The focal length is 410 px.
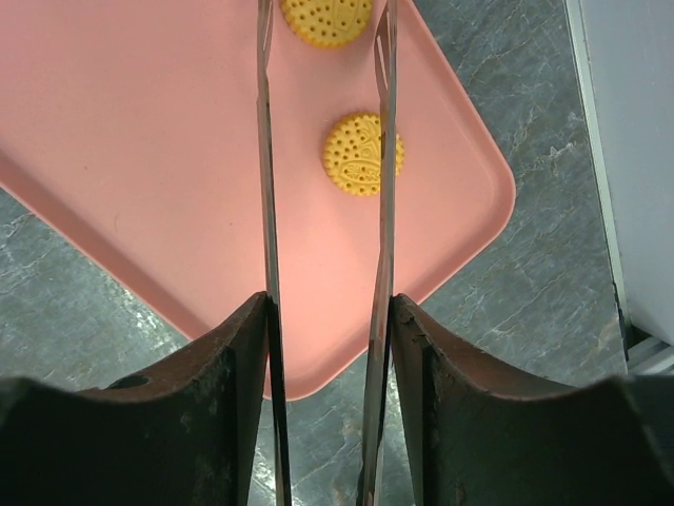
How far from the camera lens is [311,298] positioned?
0.889 ft

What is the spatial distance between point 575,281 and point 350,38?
251 mm

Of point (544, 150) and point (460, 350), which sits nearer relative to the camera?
point (460, 350)

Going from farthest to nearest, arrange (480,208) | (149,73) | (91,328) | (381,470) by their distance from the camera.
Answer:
(381,470) > (480,208) > (91,328) > (149,73)

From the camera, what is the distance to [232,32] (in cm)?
21.1

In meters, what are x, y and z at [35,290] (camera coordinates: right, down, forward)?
(-0.170, 0.020, 0.231)

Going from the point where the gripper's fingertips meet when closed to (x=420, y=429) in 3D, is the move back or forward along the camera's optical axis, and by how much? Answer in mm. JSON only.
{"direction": "back", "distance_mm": 50}

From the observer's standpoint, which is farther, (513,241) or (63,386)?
(513,241)

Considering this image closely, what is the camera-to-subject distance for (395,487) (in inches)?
13.65

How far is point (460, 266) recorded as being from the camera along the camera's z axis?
0.909 feet

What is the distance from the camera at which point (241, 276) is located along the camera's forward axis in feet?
0.836

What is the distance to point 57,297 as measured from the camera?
0.235 meters

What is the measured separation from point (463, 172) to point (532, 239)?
8.2 cm

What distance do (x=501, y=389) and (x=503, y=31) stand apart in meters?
0.253

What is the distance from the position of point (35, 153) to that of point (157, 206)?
6.2 cm

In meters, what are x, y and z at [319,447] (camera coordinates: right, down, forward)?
(-0.012, 0.148, 0.314)

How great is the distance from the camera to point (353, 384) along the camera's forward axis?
303mm

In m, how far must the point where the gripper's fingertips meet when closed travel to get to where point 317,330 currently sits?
0.134

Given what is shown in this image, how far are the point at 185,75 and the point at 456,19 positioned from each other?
15.8cm

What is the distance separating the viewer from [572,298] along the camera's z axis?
328mm

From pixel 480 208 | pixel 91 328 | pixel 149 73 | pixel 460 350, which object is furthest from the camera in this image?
pixel 480 208

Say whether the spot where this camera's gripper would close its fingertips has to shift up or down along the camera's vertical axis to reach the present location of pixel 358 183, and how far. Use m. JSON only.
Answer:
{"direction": "up", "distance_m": 0.059}

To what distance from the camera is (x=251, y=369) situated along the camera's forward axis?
0.367 ft

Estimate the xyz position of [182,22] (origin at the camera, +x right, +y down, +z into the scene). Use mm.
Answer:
(-76, -116, 204)

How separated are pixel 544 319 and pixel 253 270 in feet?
0.768

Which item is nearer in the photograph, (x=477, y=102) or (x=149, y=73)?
(x=149, y=73)

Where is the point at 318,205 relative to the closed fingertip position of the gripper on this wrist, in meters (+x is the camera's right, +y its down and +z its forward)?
(-0.008, -0.048, 0.103)
